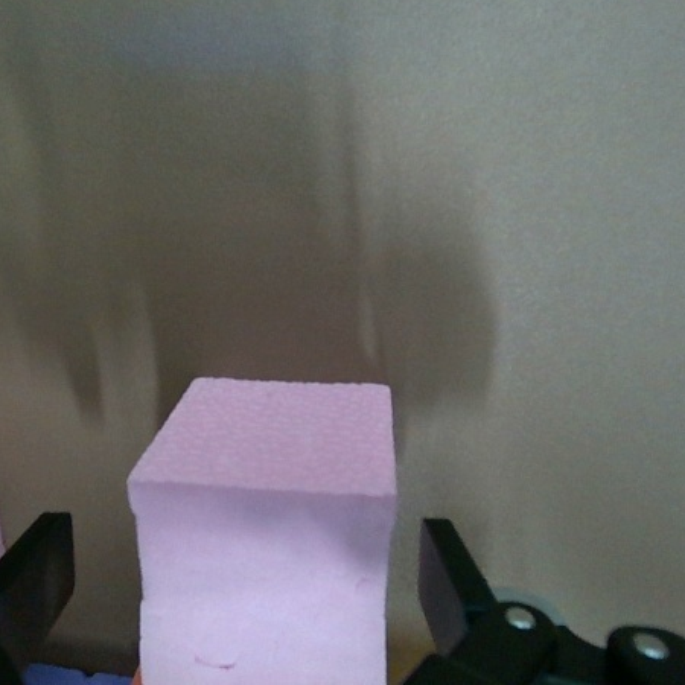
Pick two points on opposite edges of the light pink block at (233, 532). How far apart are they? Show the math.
Physical size ~ 5.4 cm
Edge pixels: (137, 532), (390, 532)
Size in the image = 390 - 137 = 253 px
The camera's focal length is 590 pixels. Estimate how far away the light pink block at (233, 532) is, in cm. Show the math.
Depth = focal length * physical size / size in the image = 590 * 5.4 / 253 = 12.6 cm
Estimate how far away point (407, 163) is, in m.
0.155
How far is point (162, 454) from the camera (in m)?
0.135
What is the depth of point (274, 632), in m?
0.132
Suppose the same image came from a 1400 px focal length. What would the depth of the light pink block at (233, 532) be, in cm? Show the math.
Depth = focal length * physical size / size in the image = 1400 * 5.4 / 253 = 29.9 cm
